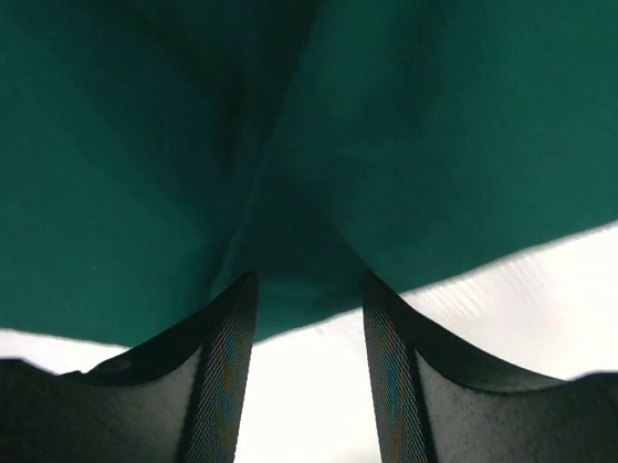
depth reading for the surface at column 378, row 104 (cm): 13
larger camera distance the surface at column 152, row 458 or the surface at column 537, row 62: surface at column 537, row 62
farther item, the surface at column 475, row 172 vs the surface at column 220, row 448: surface at column 475, row 172
d_depth(the surface at column 53, row 300, the surface at column 390, row 195) (cm): 4
